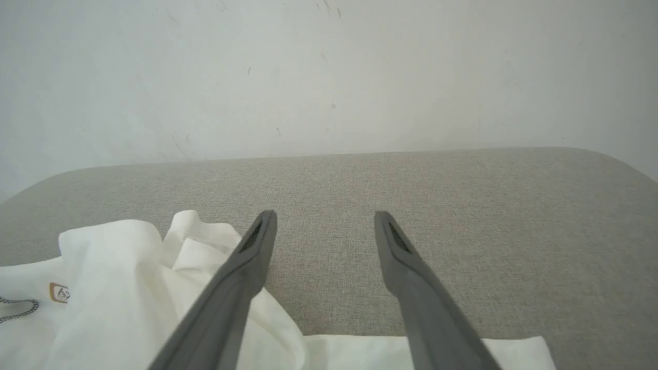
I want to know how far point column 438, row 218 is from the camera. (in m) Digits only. 0.259
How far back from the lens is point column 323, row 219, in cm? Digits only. 27.0
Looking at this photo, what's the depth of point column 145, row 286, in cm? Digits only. 12.9
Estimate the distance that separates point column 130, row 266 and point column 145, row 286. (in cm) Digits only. 1.6
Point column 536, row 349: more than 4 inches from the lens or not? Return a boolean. true
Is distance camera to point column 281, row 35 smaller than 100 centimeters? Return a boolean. true
